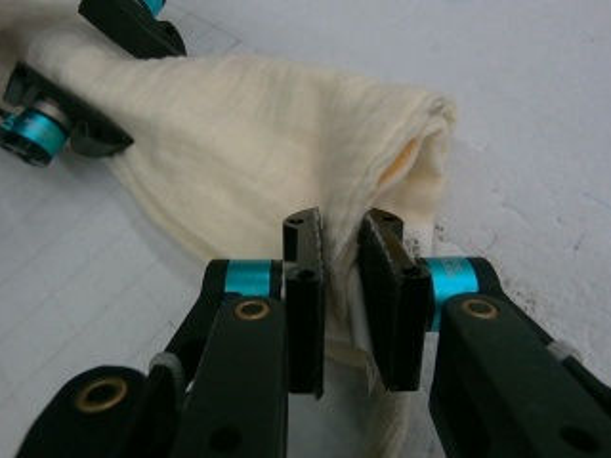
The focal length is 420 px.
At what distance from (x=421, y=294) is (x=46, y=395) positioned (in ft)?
0.368

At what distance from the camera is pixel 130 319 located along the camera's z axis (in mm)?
124

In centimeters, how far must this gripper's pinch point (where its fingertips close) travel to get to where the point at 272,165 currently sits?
2.9

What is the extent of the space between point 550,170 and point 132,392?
12.1 cm

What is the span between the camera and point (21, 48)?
169 mm

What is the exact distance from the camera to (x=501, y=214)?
11.7 cm

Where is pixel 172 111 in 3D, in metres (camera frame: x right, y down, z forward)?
(-0.042, -0.037, 0.131)

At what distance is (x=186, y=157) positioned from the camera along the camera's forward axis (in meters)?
0.127

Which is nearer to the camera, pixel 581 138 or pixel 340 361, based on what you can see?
pixel 340 361

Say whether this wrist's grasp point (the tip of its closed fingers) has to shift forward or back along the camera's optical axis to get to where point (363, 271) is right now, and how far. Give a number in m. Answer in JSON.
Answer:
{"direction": "back", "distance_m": 0.021}

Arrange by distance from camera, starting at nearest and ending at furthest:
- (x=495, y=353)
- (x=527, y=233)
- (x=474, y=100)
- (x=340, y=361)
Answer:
(x=495, y=353) → (x=340, y=361) → (x=527, y=233) → (x=474, y=100)

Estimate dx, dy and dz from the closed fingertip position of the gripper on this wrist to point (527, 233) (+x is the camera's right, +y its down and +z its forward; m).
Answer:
(0.054, -0.005, 0.000)

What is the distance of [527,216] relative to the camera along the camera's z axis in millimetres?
115

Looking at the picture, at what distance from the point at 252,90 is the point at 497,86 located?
8.1 centimetres

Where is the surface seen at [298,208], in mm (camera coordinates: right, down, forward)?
(-2, -5, 108)

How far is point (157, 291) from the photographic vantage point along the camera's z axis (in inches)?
5.01

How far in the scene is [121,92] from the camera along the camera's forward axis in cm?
14.0

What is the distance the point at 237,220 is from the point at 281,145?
25mm

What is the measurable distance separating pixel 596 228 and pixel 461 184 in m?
0.036

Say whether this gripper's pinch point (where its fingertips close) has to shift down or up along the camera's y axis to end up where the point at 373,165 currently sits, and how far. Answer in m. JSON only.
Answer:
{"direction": "up", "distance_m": 0.021}

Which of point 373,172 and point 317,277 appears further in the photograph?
point 373,172

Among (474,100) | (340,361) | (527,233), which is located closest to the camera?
(340,361)

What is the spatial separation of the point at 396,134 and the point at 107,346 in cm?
10.1

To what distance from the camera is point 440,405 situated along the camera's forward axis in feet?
0.230

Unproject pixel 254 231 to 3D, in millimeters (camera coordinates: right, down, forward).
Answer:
(-14, 1, 112)

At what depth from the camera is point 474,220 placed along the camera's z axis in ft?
0.386
